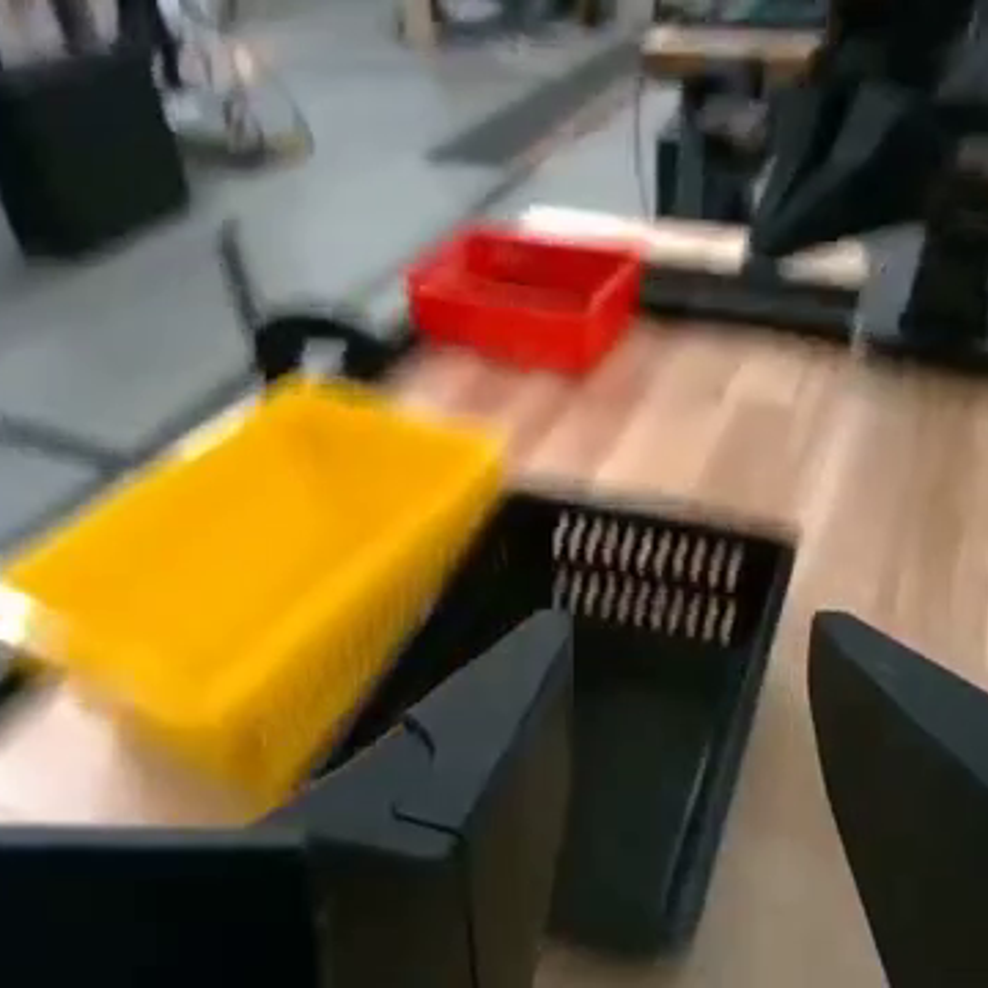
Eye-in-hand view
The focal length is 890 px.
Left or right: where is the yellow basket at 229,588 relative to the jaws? left
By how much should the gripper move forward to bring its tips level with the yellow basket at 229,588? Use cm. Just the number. 23.5
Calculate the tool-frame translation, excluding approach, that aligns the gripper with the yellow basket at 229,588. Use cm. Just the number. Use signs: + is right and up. [-17.4, -10.3]
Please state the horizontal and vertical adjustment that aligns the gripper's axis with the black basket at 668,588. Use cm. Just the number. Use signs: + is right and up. [0.7, -9.9]
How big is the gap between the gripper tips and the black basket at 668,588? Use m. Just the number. 0.247
